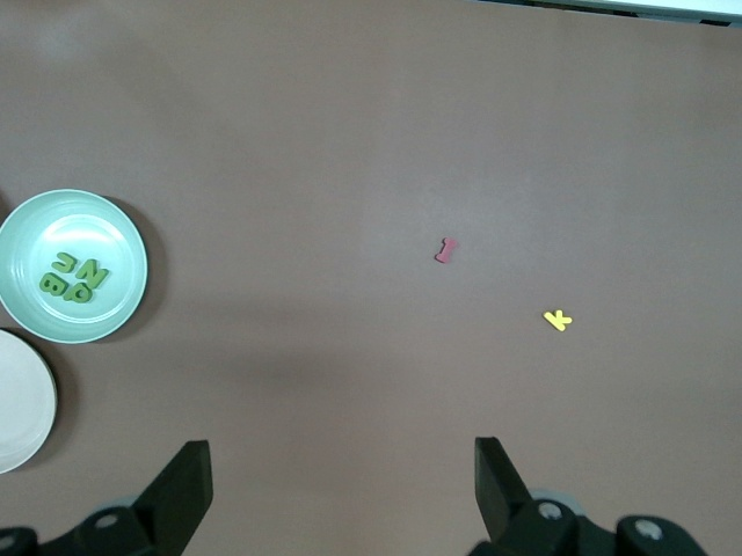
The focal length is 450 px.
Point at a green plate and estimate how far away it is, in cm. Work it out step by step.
Location: (73, 255)
Opposite edges: (73, 190), (73, 342)
Size in pixels = 342 - 190 = 152 px
Physical size ≈ 19.7 cm
Distance from the camera = focal length * physical size / size in pixels = 450 * 19.7 / 152 = 58.3 cm
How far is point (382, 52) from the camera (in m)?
0.588
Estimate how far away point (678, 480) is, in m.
0.616
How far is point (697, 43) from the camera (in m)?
0.589
